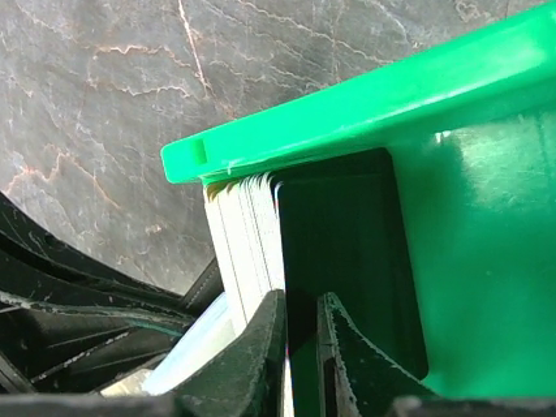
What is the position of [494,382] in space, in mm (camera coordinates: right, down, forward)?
(71, 57, 160)

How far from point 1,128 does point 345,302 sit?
0.391 meters

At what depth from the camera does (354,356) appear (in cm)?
9.3

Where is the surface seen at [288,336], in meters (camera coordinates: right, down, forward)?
(0.003, 0.033, 0.131)

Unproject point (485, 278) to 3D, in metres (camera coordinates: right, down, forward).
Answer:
(0.065, 0.022, 0.156)

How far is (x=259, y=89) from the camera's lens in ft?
0.725

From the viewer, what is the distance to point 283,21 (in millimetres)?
205

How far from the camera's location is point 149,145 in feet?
0.949

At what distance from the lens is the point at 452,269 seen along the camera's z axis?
162mm

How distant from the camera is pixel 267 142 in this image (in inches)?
4.76

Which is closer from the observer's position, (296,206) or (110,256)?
(296,206)

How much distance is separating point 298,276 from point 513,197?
6.8 centimetres

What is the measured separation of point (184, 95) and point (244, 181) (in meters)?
0.118

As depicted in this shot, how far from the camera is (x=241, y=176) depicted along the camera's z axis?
154 millimetres

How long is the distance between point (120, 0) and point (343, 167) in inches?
7.47

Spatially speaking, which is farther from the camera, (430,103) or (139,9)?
(139,9)

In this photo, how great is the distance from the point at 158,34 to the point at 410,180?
0.161 m

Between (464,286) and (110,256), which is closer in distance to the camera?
(464,286)

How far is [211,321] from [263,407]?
151mm

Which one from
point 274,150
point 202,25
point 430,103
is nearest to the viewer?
point 430,103

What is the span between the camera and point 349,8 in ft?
0.599

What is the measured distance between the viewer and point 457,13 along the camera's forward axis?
0.156 metres

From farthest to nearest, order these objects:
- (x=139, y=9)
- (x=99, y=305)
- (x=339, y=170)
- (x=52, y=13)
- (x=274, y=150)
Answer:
(x=52, y=13), (x=139, y=9), (x=99, y=305), (x=339, y=170), (x=274, y=150)
